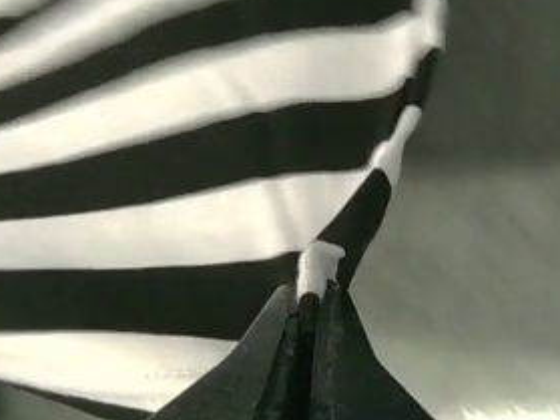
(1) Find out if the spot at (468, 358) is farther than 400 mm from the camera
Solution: Nope
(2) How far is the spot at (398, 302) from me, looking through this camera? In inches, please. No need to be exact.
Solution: Approximately 13 in
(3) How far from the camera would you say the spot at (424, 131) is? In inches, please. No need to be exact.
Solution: Approximately 13 in
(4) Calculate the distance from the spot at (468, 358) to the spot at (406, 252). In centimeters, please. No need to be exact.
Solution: Approximately 5 cm
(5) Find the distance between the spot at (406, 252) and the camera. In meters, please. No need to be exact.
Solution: Approximately 0.33 m
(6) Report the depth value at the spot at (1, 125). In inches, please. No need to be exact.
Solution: Approximately 13 in
